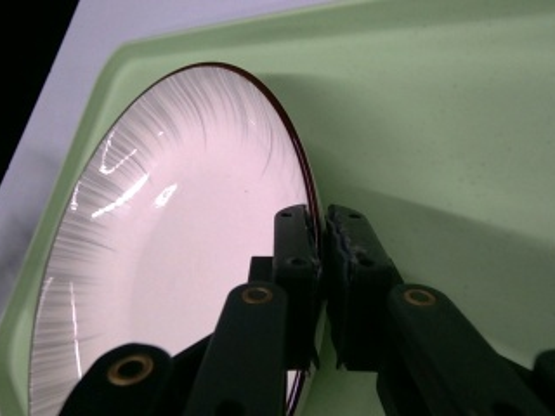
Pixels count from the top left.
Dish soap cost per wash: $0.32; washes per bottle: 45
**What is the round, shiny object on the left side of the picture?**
It is a white plate with a dark brown rim.

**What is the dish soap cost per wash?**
The dish soap costs $0.32 per wash.

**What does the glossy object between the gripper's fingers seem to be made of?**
It seems to be made of glazed ceramic.

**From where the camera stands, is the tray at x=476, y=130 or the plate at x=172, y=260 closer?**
the tray

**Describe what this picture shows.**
A black gripper is at the edge of a white plate with a brown rim, which sits in a light green tray.

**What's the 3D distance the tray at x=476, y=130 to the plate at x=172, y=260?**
approximately 141 mm

